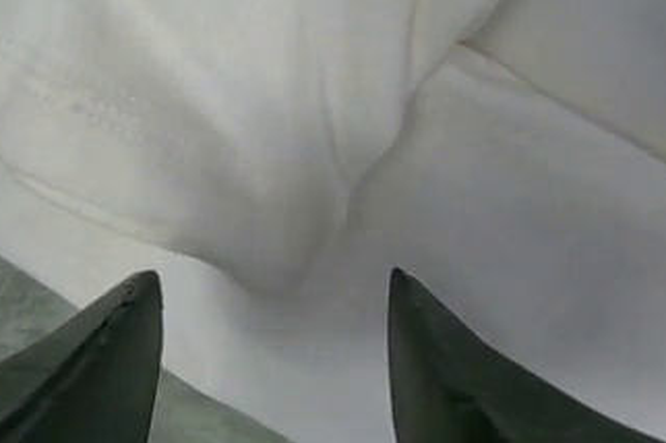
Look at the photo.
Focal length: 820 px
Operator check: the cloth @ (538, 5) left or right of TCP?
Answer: right
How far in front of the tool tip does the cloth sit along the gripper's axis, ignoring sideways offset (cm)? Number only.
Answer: 4.0
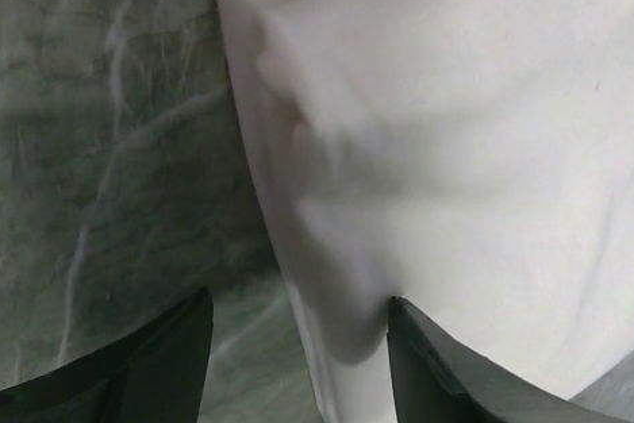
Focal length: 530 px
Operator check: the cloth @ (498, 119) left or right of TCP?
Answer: right
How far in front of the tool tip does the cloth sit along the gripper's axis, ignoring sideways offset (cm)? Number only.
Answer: 3.2
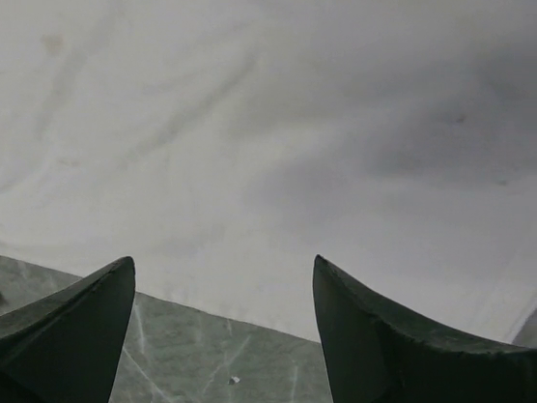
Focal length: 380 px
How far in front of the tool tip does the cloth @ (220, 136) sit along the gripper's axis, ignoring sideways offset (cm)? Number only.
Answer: 7.9
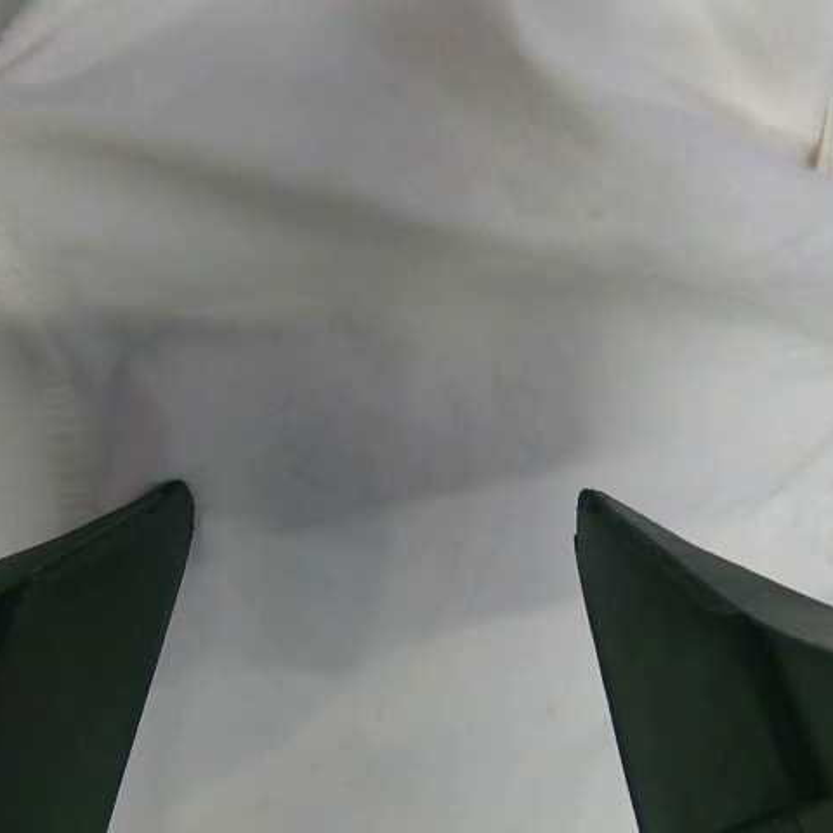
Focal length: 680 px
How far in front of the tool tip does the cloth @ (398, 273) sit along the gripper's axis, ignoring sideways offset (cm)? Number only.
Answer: 3.8
